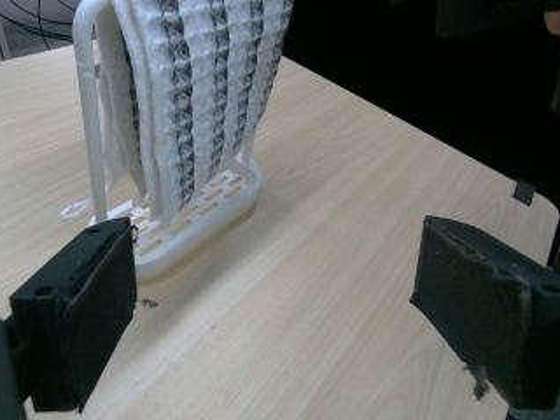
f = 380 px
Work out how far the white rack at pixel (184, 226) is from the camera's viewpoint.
30.4 centimetres.
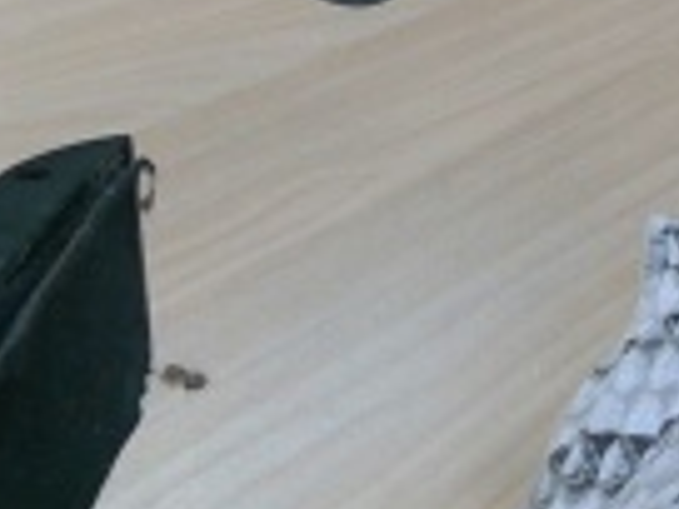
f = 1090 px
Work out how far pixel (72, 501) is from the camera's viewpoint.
8.8 centimetres.
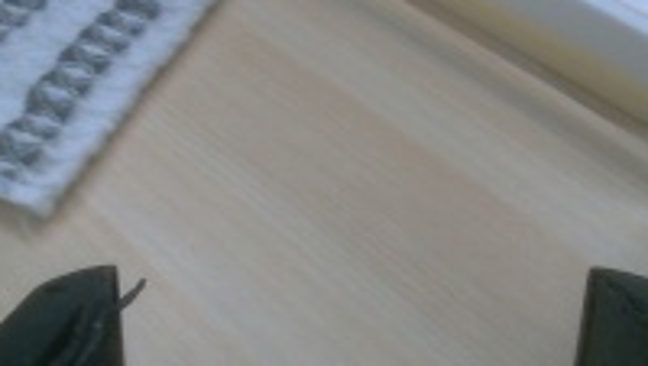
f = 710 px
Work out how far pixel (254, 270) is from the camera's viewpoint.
17.3 centimetres.
